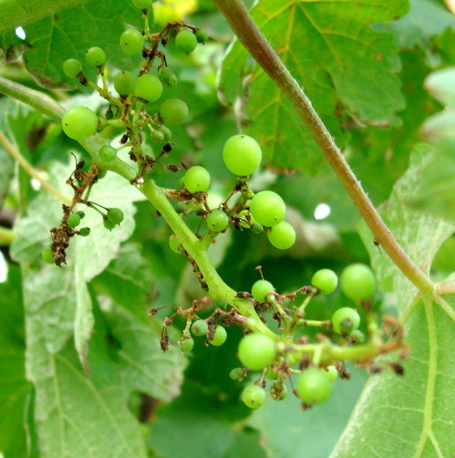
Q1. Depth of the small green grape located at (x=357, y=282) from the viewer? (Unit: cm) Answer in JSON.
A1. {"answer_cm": 22.8}

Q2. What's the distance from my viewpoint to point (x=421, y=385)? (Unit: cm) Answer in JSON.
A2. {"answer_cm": 31.7}

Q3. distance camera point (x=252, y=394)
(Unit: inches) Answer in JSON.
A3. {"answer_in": 9.6}

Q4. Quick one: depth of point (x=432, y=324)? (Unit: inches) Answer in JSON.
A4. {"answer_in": 12.7}

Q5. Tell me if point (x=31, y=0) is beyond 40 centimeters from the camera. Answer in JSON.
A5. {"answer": false}

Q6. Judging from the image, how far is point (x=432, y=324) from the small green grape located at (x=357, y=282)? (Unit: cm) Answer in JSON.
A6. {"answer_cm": 10.8}

